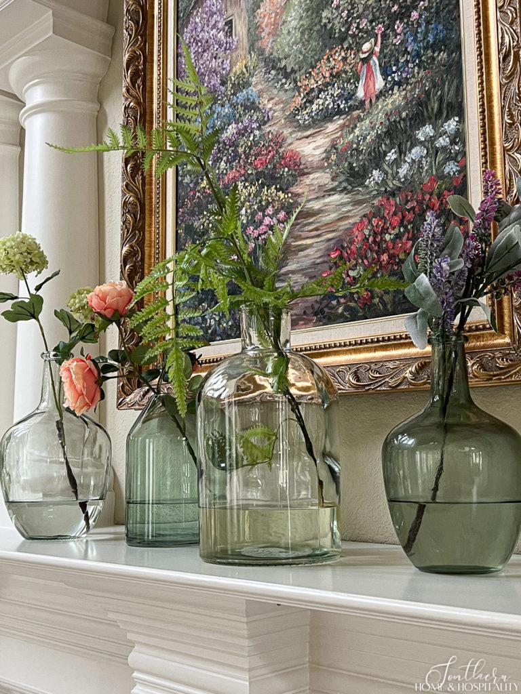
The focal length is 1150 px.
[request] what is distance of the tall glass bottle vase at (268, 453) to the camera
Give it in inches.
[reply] 48.1 in
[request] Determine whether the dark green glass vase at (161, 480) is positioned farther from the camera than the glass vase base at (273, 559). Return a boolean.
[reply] true
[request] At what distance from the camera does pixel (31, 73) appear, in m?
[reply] 1.840 m
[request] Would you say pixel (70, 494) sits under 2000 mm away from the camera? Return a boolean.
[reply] true
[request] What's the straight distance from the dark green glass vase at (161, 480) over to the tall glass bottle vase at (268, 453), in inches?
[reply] 9.1 in
